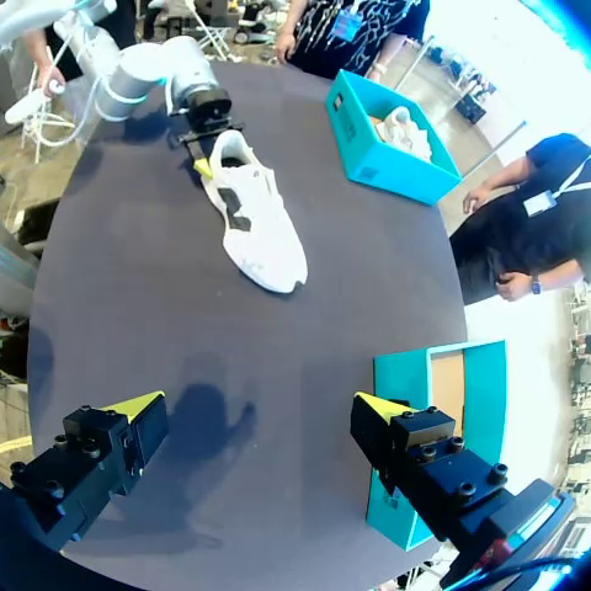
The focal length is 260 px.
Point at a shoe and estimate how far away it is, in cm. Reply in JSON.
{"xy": [261, 240], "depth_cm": 38.9}
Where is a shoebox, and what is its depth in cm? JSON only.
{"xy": [357, 101], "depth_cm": 45.2}
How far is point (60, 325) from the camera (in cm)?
35.1
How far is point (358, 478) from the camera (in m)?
0.384
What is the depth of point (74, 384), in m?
0.334
